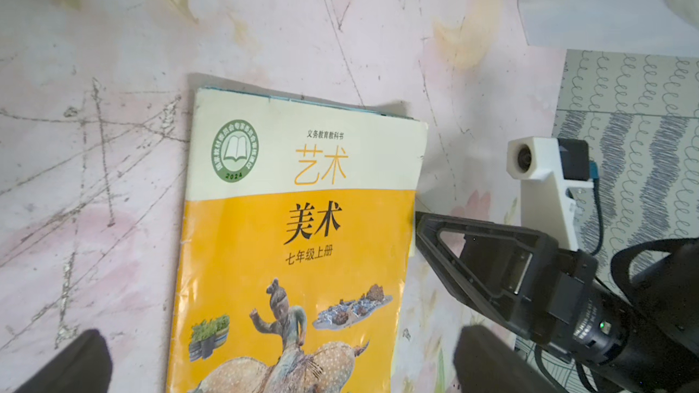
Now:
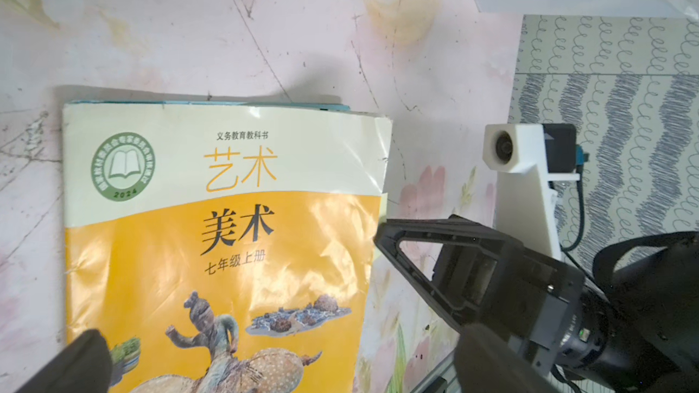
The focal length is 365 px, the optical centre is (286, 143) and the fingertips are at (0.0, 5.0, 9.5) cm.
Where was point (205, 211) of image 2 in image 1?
[292, 203]
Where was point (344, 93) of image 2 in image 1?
[409, 108]
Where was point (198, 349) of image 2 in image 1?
[273, 337]
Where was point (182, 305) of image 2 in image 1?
[264, 291]
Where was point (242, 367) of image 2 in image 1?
[307, 361]
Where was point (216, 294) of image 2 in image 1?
[292, 285]
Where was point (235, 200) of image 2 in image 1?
[315, 195]
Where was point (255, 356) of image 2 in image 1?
[318, 351]
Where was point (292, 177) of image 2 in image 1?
[359, 178]
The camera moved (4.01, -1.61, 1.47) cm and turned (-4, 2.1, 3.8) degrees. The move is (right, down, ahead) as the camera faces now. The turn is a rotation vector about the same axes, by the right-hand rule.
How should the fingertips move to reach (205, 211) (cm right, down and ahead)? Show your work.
Match in image 1: (292, 203)
Lens distortion: small
With the camera's turn undone = (292, 203) rotated by (4, -2.1, -3.8) degrees = (282, 177)
Disparity in x = 282 - 205 = 77 px
Pixels from centre = 282 - 286 = -4 px
Depth = (focal length * move right - pixels from centre * move ahead) / disparity = (365 * 4.01 - (-4) * 1.47) / 77 = (1463.65 - (-5.88)) / 77 = 1469.53 / 77 = 19.1 cm
Right of the camera ~ -4.2 cm
Down from the camera ~ 3.4 cm
Offset = (right, down, depth) - fingertips = (-4.2, 3.4, 19.1) - (0.0, 5.0, 9.5) = (-4.2, -1.6, 9.6) cm
If I closed now, would that point be between the fingertips? no
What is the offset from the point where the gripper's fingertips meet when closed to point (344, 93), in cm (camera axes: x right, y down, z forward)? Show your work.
Match in image 1: (409, 108)
Lens distortion: small
With the camera's turn undone = (409, 108) rotated by (4, -2.1, -3.8) degrees = (392, 75)
Disparity in x = 392 - 344 = 48 px
Pixels from centre = 392 - 286 = 106 px
Depth = (focal length * move right - pixels from centre * move ahead) / disparity = (365 * 4.01 - 106 * 1.47) / 48 = (1463.65 - 155.82) / 48 = 1307.83 / 48 = 27.2 cm
Right of the camera ~ 4.3 cm
Down from the camera ~ -3.4 cm
Offset = (right, down, depth) - fingertips = (4.3, -3.4, 27.2) - (0.0, 5.0, 9.5) = (4.3, -8.4, 17.7) cm
If I closed now, would that point be between the fingertips? no
